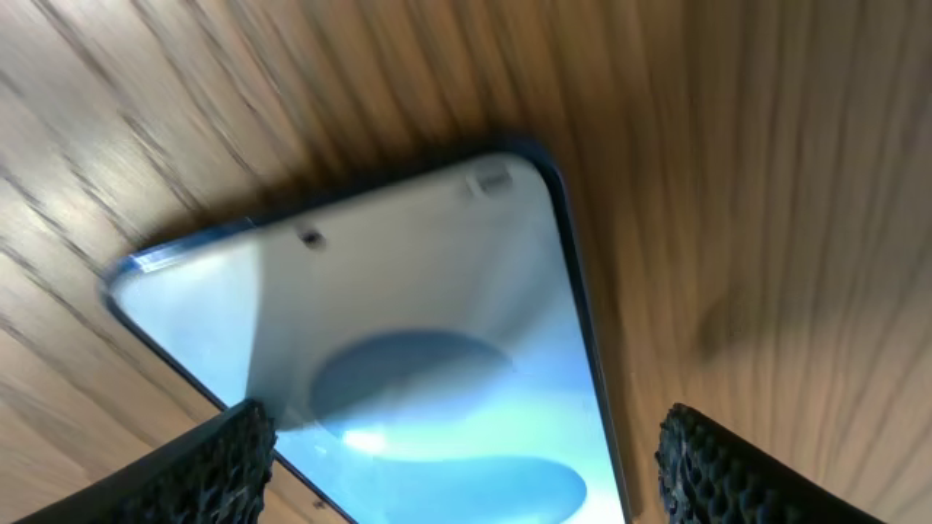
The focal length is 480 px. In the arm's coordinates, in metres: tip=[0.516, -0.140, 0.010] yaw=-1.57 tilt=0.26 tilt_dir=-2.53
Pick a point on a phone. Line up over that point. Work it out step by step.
Phone: pixel (380, 310)
Where the gripper would land: (459, 395)
Error right in the picture ≈ -0.014 m
Error up in the picture ≈ 0.025 m
Picture right, in the arm's axes = (cos(yaw), sin(yaw)) = (cos(-1.57), sin(-1.57)) = (0.001, -1.000)
Picture up, in the arm's axes = (-sin(yaw), cos(yaw)) = (1.000, 0.001)
Move = error right × picture right + error up × picture up = -0.014 × (0.001, -1.000) + 0.025 × (1.000, 0.001) = (0.025, 0.014) m
Target = tip + move = (0.516, -0.140) + (0.025, 0.014) = (0.541, -0.126) m
Distance to move = √(0.025² + 0.014²) = 0.029 m
Already lined up (within 0.02 m)? 0.029 ≥ 0.02, so no
